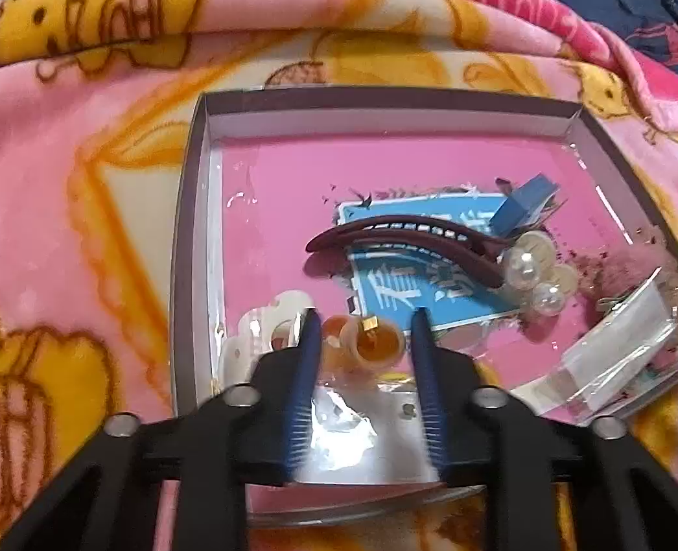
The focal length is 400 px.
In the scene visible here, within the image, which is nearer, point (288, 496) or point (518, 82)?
point (288, 496)

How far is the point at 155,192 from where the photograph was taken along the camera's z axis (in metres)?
0.217

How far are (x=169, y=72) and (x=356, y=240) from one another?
8.80 inches

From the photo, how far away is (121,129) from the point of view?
0.240 m

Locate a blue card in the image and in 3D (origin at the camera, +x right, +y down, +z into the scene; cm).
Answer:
(417,281), at (4.1, 0.3, 20.9)

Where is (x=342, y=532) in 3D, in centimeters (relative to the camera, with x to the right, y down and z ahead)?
(0.0, 11.2, 14.7)

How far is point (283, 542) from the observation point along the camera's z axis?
0.142 m

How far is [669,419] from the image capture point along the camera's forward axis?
17.8 centimetres

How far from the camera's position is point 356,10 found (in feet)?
0.945

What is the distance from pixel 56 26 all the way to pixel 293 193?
0.251 m

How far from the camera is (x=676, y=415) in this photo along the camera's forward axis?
0.180 metres

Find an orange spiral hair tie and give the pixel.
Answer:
(374, 342)

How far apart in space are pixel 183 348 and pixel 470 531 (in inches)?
5.88

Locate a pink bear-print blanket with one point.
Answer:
(8, 203)

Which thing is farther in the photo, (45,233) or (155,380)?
(45,233)

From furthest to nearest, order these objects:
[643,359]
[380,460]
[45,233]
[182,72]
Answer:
1. [182,72]
2. [45,233]
3. [643,359]
4. [380,460]

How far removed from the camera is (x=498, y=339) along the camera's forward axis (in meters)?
0.199

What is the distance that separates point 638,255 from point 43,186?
0.374 m

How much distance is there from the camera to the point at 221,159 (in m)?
0.239

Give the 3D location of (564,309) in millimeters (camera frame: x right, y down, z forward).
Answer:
(134, 24, 211)
